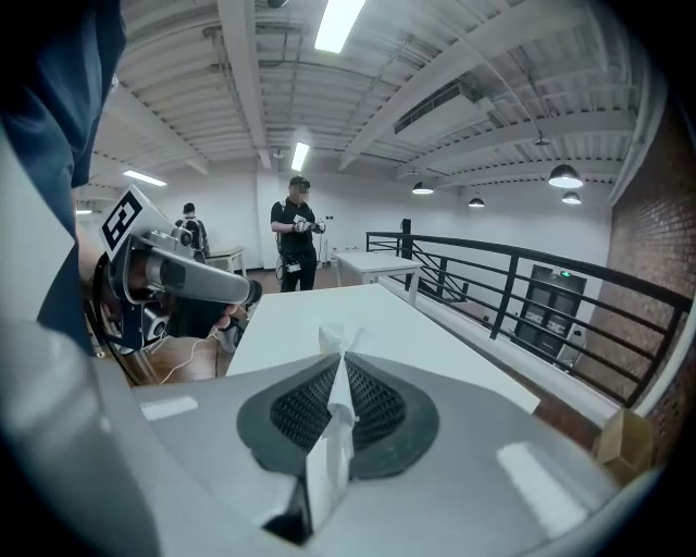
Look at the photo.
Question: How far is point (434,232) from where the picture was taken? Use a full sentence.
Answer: In camera coordinates, point (434,232) has a depth of 194.3 in.

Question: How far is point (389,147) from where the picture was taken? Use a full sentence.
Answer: In camera coordinates, point (389,147) has a depth of 114.9 in.

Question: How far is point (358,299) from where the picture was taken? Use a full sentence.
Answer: In camera coordinates, point (358,299) has a depth of 25.9 in.

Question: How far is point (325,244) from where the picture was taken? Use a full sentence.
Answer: In camera coordinates, point (325,244) has a depth of 166.5 in.

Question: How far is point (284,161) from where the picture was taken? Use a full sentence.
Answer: In camera coordinates, point (284,161) has a depth of 129.1 in.

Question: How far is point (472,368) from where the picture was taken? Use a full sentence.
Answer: In camera coordinates, point (472,368) has a depth of 11.0 in.

